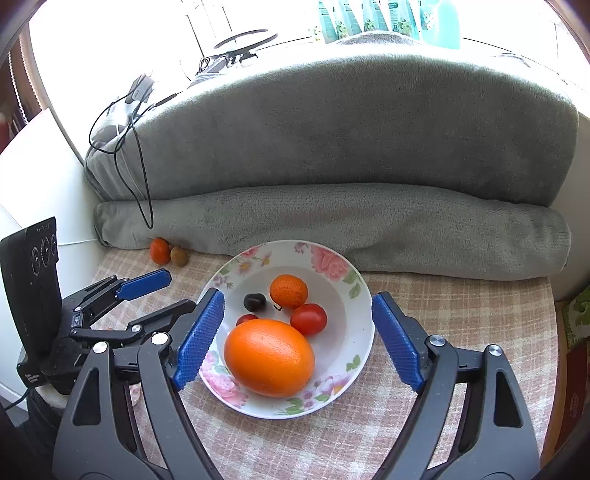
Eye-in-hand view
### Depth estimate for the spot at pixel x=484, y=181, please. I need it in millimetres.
roughly 160mm

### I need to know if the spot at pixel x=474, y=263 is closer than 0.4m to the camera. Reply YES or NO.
YES

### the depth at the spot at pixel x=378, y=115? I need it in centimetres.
roughly 15.9cm

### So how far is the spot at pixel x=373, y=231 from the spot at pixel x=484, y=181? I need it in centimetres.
roughly 12.9cm

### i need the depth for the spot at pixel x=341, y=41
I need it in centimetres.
roughly 17.6cm

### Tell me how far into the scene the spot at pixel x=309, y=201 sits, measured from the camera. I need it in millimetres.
roughly 227mm

